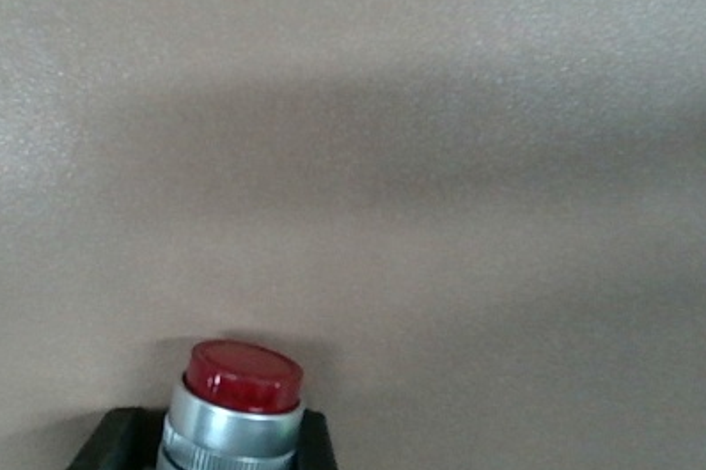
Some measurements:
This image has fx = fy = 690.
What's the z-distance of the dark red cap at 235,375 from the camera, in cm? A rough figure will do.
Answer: 13
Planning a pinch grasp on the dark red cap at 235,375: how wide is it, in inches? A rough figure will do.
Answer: 1
